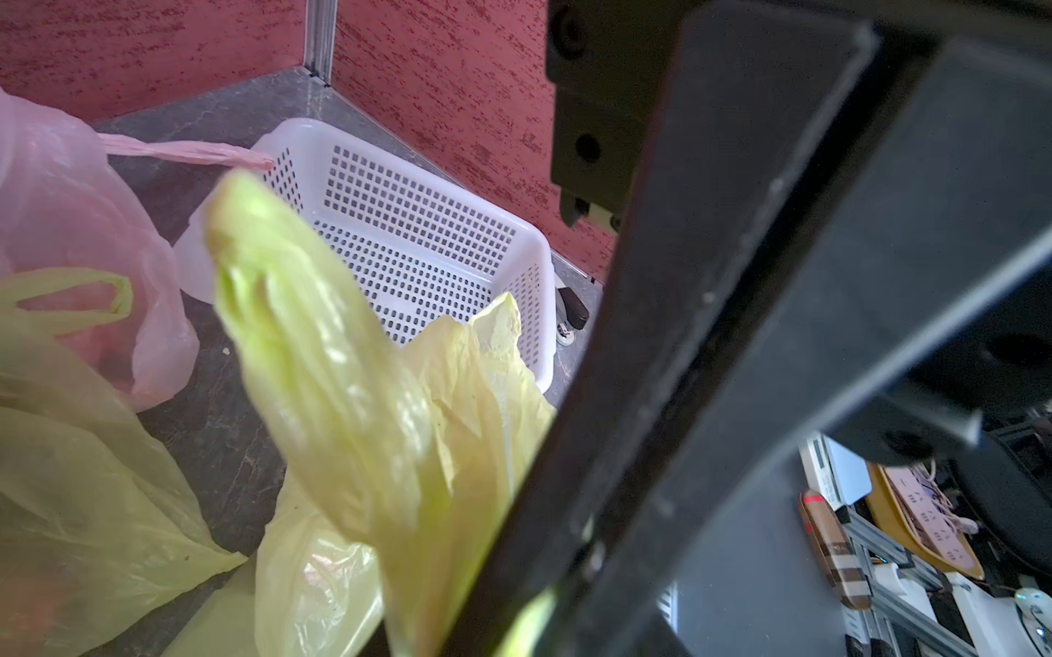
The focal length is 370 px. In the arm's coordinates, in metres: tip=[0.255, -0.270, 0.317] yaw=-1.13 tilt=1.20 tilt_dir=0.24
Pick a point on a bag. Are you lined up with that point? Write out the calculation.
Bag: pixel (107, 546)
Going straight down, the gripper lands at: (522, 535)
Gap right in the image ≈ -0.148 m
Gap up in the image ≈ 0.019 m (as if seen from straight overhead; perspective puts the point's pixel below the landing spot)
Image right, in the arm's axes = (cos(yaw), sin(yaw)) = (cos(-1.13), sin(-1.13)) = (0.427, -0.904)
Image up, in the arm's axes = (-sin(yaw), cos(yaw)) = (0.904, 0.427)
Move = gap right × image right + gap up × image up = -0.148 × (0.427, -0.904) + 0.019 × (0.904, 0.427) = (-0.046, 0.142) m
Goal = tip + move = (0.255, -0.270) + (-0.046, 0.142) = (0.209, -0.128) m
Length of the move = √((-0.046)² + 0.142²) = 0.149 m
Lined up (within 0.02 m)? 0.149 ≥ 0.02, so no
